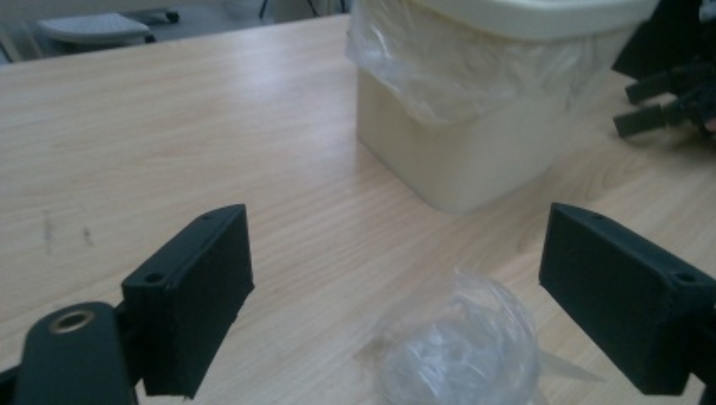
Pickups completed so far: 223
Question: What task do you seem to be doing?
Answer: Probably putting plastic rubbish in a bin.

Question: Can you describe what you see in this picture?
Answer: Two dark gripper jaws are open over a crumpled piece of clear plastic on a light wooden table, with a cream bin lined with a plastic bag behind it.

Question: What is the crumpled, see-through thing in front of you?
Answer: It's a scrunched-up piece of clear plastic, likely a bag.

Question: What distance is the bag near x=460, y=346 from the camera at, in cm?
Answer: About 19.7 cm from the camera.

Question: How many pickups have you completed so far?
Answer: 223 pickups.

